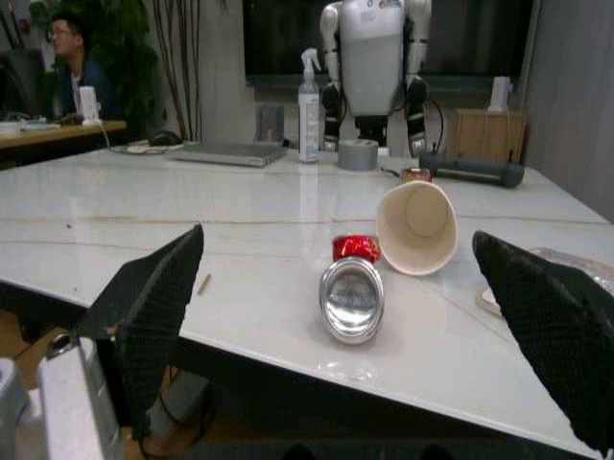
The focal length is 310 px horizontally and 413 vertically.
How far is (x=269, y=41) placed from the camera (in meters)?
2.50

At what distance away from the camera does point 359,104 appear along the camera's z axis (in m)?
1.01

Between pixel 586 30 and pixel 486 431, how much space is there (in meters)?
1.26

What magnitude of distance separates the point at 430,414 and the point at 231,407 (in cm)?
117.6

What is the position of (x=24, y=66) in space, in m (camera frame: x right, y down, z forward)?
(-2.542, -1.130, 2.800)

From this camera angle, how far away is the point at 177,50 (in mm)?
2745

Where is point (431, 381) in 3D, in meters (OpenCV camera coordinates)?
(0.102, 0.090, 0.248)

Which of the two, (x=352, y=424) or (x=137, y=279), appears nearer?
(x=137, y=279)

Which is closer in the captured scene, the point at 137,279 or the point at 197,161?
the point at 137,279

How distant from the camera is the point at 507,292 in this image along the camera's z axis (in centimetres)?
10.2

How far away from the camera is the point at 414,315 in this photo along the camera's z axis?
0.31 metres

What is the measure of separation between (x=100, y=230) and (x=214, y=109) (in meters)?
2.68

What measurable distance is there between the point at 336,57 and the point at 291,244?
0.79 metres

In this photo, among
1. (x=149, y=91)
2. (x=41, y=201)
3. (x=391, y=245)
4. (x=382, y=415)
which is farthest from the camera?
(x=149, y=91)

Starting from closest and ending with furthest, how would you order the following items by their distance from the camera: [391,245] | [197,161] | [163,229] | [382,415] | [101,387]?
[101,387] < [382,415] < [391,245] < [163,229] < [197,161]

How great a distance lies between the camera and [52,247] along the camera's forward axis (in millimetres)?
429

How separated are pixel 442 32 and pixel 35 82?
3495 millimetres

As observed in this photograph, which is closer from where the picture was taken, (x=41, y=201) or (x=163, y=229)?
(x=163, y=229)

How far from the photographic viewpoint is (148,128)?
309.9 centimetres

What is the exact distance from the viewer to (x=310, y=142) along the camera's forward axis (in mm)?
832

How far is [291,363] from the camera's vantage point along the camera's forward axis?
0.865 ft

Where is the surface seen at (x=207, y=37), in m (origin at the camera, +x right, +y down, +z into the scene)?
(-0.875, -1.322, 2.801)

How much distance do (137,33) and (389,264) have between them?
119.17 inches
